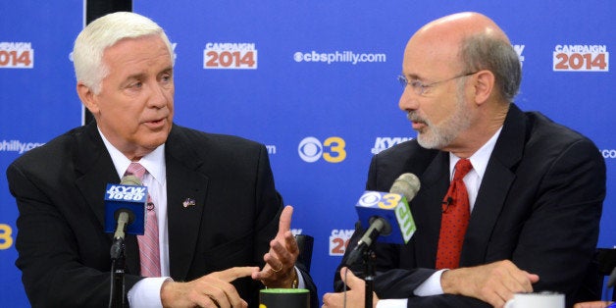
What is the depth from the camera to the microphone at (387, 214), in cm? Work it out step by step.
Edge pixels: (415, 175), (345, 265)
Physical size across the view ~ 30.4 cm
Size in pixels = sqrt((415 - 345)**2 + (265 - 175)**2) = 114 px
Focal length ~ 1980 px
Distance = focal length * physical size / size in pixels = 1980 * 30.4 / 114 = 528.0 cm
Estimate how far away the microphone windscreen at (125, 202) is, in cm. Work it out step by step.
Edge pixels: (125, 177), (125, 234)
Physical size across the view ~ 16.0 cm
Size in pixels = 234 - 177 = 57 px
Distance = focal length * physical size / size in pixels = 1980 * 16.0 / 57 = 555.8 cm
